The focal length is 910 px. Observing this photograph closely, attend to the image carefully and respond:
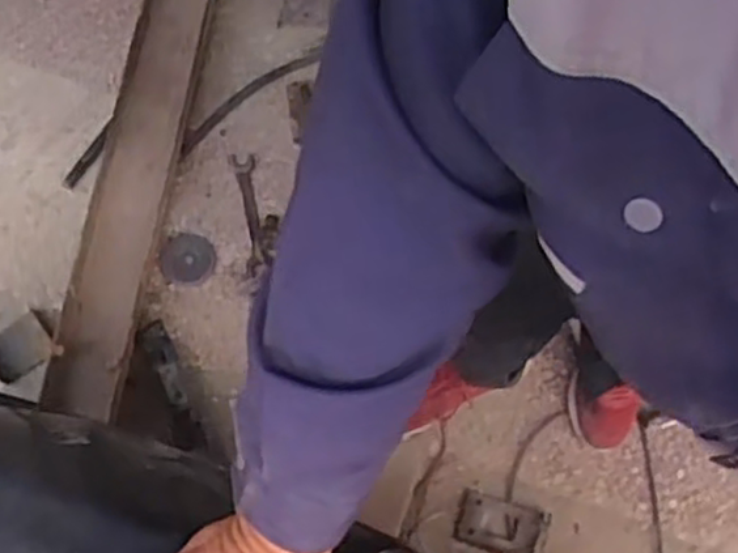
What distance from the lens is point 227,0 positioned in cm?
162.8

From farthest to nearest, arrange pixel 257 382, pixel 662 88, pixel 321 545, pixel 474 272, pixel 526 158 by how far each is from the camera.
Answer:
pixel 321 545 → pixel 257 382 → pixel 474 272 → pixel 526 158 → pixel 662 88

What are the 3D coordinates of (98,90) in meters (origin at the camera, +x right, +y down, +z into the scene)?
(-0.481, -0.331, 1.606)

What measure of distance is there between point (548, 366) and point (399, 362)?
1.077 meters

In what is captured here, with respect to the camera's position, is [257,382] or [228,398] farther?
[228,398]

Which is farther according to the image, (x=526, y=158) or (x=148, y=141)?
(x=148, y=141)

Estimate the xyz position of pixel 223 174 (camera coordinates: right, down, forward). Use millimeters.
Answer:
(-255, -178, 1583)

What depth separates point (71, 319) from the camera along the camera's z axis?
1444mm

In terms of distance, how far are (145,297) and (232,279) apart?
14.5cm

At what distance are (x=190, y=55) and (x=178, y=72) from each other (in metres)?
0.037

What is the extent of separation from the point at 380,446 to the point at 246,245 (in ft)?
3.441

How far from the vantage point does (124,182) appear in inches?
59.85

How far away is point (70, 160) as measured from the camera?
61.71 inches

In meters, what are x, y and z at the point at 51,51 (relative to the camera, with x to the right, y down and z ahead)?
(-0.572, -0.405, 1.621)

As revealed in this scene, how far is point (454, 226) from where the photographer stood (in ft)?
1.343

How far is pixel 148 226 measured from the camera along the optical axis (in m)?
1.514

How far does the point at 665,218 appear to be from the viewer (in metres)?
0.332

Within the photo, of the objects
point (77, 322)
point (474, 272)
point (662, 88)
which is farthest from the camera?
point (77, 322)

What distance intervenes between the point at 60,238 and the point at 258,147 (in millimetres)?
368

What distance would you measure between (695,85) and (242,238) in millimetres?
1306

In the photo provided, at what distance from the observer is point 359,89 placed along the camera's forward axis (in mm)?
390

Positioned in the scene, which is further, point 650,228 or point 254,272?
point 254,272

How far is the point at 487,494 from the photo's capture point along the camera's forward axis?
1476 mm
